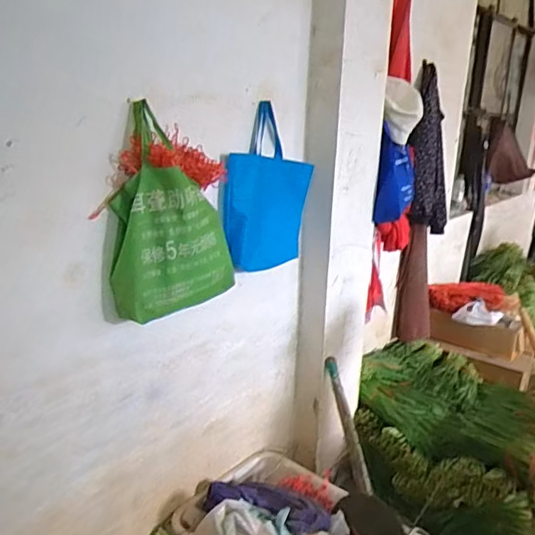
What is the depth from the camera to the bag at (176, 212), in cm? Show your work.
Edges: (133, 101), (189, 308)
Real span parallel to the image plane: about 46.8 cm
Span in pixels = sqrt((189 - 133)^2 + (308 - 101)^2) = 214 px
Focal length: about 510 px
Depth = focal length * real span / span in pixels = 510 * 46.8 / 214 = 111.5 cm
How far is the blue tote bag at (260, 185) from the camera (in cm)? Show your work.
Edges: (270, 101), (242, 272)
Real span parallel to the image plane: about 47.8 cm
Span in pixels = sqrt((270 - 242)^2 + (272 - 101)^2) = 173 px
Depth = focal length * real span / span in pixels = 510 * 47.8 / 173 = 140.9 cm
